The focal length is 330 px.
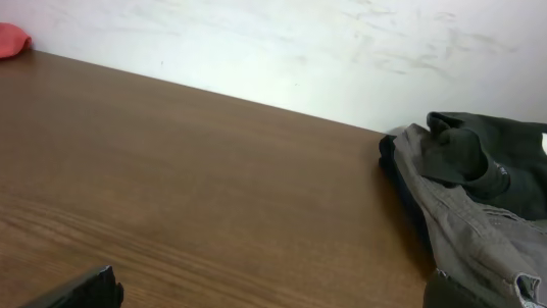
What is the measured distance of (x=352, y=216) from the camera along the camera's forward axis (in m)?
0.39

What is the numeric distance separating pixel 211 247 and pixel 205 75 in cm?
40.4

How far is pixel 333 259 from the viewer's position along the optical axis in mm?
326

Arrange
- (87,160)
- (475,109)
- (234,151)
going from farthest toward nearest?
(475,109)
(234,151)
(87,160)

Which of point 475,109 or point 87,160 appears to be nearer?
point 87,160

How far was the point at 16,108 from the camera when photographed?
0.47 metres

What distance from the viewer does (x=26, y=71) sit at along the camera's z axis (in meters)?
0.59

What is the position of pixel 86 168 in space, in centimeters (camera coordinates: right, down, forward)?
(-22.0, 1.7, 38.6)

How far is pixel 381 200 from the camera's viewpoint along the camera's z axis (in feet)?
1.40

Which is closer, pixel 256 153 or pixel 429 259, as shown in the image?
pixel 429 259

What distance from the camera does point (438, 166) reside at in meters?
0.36

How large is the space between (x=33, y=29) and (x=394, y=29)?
69.4cm

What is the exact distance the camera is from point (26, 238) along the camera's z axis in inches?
11.42

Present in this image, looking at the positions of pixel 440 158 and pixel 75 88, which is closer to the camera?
pixel 440 158

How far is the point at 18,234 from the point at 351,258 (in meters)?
0.31

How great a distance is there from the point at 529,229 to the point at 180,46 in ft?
1.92

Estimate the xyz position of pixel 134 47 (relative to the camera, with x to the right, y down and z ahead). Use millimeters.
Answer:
(-268, -205, 638)

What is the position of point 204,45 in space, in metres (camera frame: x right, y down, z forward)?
(-0.125, -0.197, 0.605)

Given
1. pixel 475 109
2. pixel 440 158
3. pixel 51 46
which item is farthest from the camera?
pixel 51 46

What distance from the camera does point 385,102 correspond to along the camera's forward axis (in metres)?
0.58

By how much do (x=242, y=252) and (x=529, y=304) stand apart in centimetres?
23.7

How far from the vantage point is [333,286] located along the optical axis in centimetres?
29.9

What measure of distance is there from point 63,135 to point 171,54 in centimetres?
26.5
